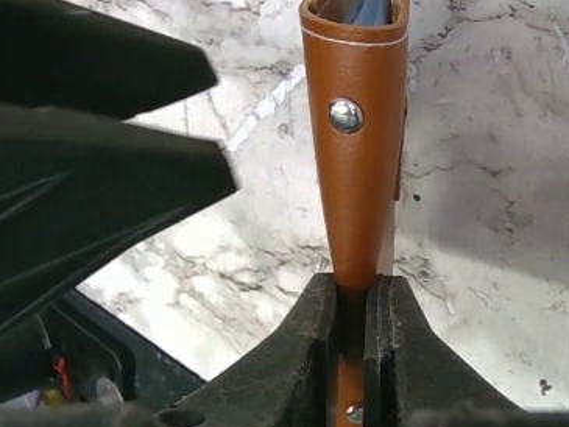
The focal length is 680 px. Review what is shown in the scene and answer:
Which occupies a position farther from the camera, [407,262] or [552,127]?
[407,262]

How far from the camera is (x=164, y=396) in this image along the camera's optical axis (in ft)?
1.312

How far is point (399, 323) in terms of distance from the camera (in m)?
0.108

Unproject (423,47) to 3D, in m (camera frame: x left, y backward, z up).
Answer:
(-0.046, -0.217, 0.055)

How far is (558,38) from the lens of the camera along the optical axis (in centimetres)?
18.3

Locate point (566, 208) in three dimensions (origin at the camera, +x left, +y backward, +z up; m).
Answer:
(-0.085, -0.192, 0.002)

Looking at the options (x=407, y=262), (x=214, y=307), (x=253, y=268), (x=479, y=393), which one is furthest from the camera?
(x=214, y=307)

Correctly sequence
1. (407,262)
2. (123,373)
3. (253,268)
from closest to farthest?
1. (407,262)
2. (253,268)
3. (123,373)

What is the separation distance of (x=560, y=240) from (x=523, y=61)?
5.5cm

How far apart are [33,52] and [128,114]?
29 mm

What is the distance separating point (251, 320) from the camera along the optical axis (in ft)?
1.058

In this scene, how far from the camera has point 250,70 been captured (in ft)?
0.926

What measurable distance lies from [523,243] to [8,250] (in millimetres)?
143

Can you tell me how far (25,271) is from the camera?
164 mm

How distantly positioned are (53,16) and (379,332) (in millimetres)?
121

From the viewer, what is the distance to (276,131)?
0.279 m

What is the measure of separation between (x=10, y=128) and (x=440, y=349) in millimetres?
94

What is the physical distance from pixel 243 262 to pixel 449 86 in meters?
0.140

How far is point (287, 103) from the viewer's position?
27.1 cm

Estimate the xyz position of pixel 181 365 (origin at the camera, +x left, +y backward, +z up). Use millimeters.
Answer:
(54, -380, -82)

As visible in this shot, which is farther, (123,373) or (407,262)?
(123,373)

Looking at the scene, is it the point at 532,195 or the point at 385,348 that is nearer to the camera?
the point at 385,348

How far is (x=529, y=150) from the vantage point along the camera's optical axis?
19.7 cm
